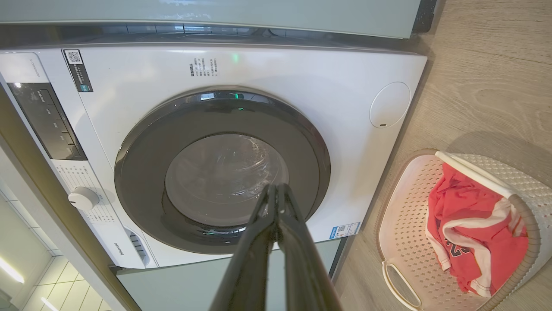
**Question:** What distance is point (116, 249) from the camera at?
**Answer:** 58.1 centimeters

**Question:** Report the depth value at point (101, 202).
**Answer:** 49.1 centimeters

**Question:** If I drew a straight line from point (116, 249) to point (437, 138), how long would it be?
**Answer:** 88.5 centimeters

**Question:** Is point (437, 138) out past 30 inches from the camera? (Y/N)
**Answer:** N

